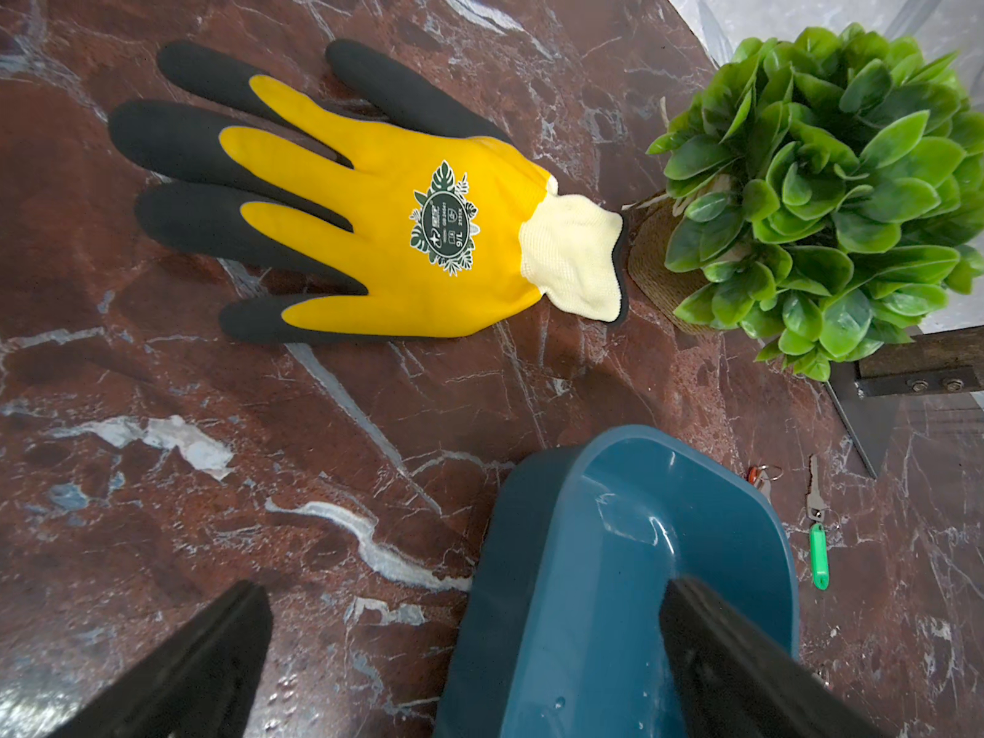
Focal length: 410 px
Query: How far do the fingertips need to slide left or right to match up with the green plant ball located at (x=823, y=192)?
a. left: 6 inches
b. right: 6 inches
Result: b. right: 6 inches
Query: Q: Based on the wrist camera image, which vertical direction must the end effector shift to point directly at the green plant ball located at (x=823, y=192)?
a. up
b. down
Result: a. up
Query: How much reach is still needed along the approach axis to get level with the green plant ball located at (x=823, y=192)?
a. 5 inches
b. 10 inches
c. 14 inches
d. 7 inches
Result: a. 5 inches
